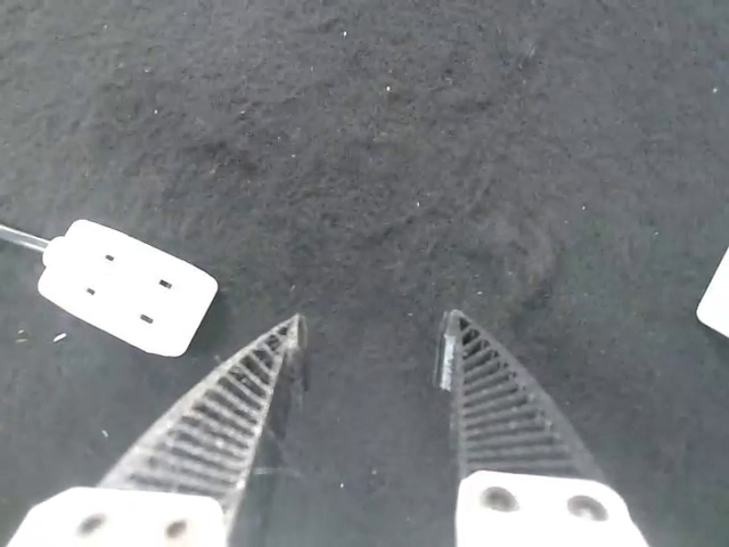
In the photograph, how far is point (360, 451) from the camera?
0.17 metres

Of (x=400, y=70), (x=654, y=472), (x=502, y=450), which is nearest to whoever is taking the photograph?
(x=502, y=450)

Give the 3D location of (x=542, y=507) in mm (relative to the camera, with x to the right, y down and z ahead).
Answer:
(28, 37, 79)

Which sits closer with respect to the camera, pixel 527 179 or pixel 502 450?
pixel 502 450

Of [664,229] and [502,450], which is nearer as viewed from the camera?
[502,450]

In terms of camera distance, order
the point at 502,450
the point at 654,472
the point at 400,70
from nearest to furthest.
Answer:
the point at 502,450, the point at 654,472, the point at 400,70

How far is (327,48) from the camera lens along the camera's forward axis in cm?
19.6

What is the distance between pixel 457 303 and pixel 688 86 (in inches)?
4.65

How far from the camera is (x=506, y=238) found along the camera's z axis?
0.18 metres

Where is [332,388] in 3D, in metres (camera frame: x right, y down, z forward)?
(-0.009, 0.041, 0.174)

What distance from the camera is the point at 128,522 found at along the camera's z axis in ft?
0.24

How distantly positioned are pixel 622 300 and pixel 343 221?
0.10 meters

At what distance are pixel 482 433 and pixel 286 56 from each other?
0.512 feet

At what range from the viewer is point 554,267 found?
17.9cm

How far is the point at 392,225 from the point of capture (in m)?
0.18

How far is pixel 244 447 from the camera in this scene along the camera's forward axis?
8.9 centimetres

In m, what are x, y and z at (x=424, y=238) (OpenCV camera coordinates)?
(0.023, -0.009, 0.182)

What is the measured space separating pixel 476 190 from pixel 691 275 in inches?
3.07

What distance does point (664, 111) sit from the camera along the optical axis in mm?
188

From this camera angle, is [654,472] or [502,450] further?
[654,472]

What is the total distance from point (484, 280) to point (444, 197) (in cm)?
3.3

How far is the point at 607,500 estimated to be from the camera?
80mm

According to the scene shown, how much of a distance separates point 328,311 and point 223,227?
0.159ft
